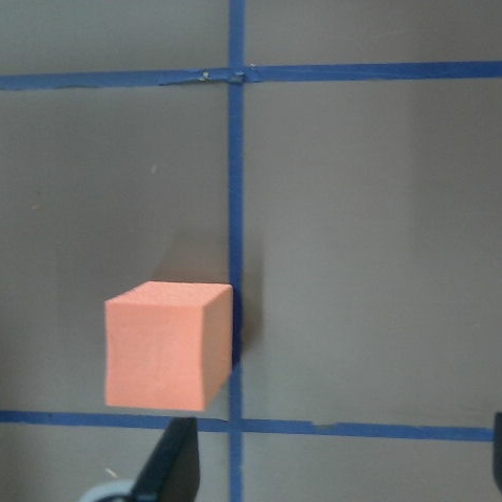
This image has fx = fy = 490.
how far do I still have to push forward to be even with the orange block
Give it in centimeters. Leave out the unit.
11

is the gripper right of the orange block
Yes.

